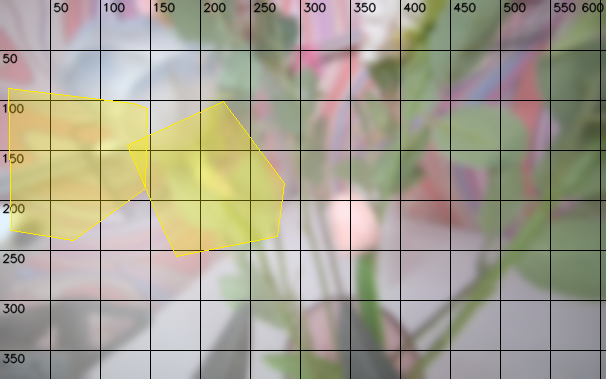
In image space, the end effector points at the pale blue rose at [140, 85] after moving up.
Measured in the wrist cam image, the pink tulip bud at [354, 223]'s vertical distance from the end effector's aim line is 3 mm up.
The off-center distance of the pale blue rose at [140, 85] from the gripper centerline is 58 mm to the left.
